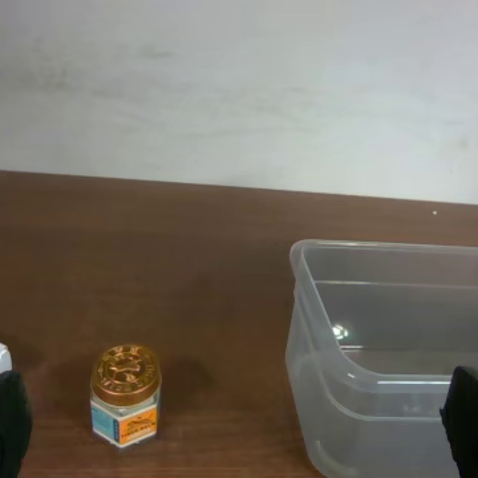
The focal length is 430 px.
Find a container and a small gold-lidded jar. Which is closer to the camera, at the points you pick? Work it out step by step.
Container: at (409, 311), depth ≈ 34.8 cm
Small gold-lidded jar: at (126, 371), depth ≈ 24.6 cm
Comparison: 24.6 < 34.8
Closer to the camera: small gold-lidded jar
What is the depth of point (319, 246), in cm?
30.9
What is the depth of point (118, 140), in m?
0.587
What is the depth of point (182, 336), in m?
0.352
